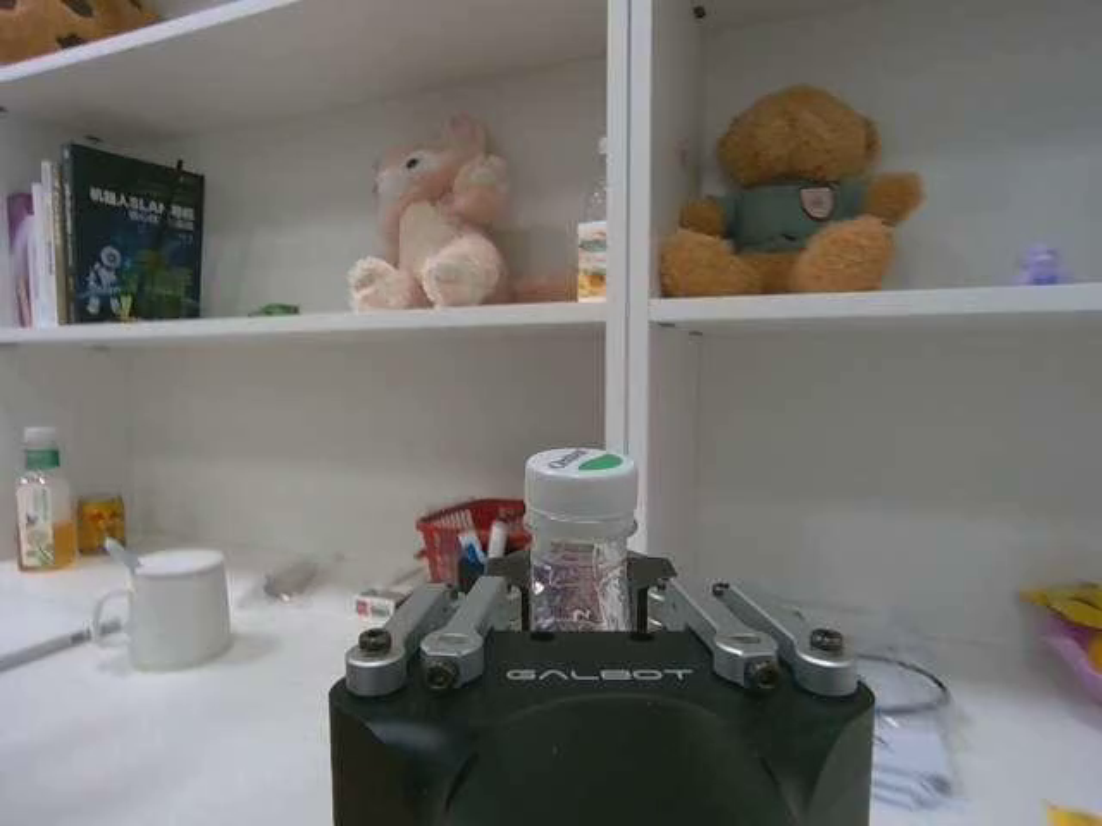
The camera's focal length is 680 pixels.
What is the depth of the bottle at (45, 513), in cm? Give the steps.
Real size: about 20.2 cm
Edges: (44, 427), (47, 568)
Size in the image = sqrt((47 - 44)^2 + (568 - 427)^2) = 141 px
Depth = focal length * real size / size in the image = 680 * 20.2 / 141 = 97.4 cm
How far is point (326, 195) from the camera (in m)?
0.993
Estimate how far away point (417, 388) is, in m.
0.948
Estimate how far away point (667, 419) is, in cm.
64.9
